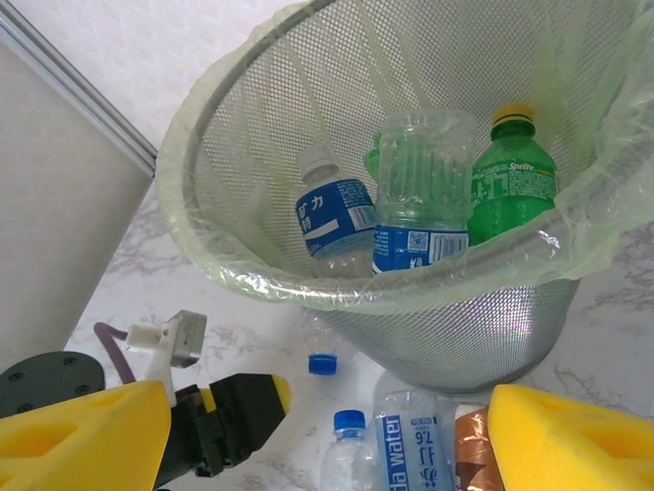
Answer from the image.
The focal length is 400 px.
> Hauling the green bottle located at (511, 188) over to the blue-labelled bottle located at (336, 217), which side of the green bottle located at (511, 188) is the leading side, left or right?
left
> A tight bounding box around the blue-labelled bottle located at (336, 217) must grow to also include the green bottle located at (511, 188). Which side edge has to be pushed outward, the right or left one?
right
